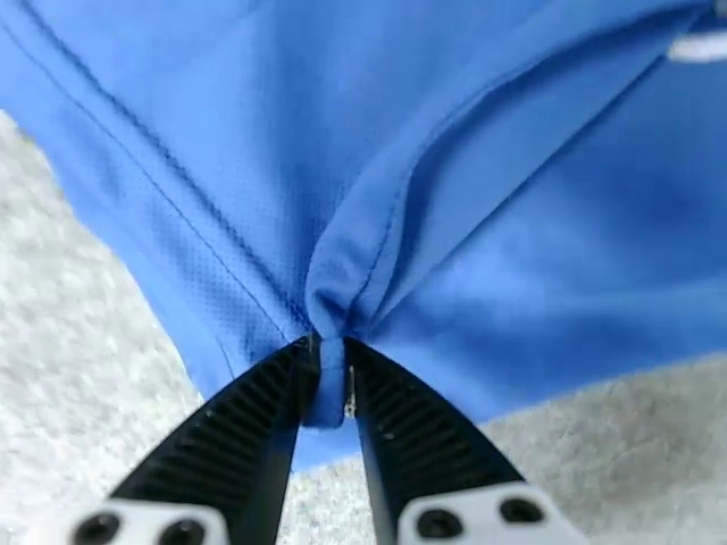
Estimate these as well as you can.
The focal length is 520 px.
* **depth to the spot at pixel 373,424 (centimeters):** 9.6
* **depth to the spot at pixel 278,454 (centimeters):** 9.8
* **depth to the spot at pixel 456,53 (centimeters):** 12.1
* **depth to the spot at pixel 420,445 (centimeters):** 8.9
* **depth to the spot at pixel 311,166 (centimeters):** 12.9
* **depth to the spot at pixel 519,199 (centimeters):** 13.2
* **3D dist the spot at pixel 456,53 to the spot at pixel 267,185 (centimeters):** 5.5
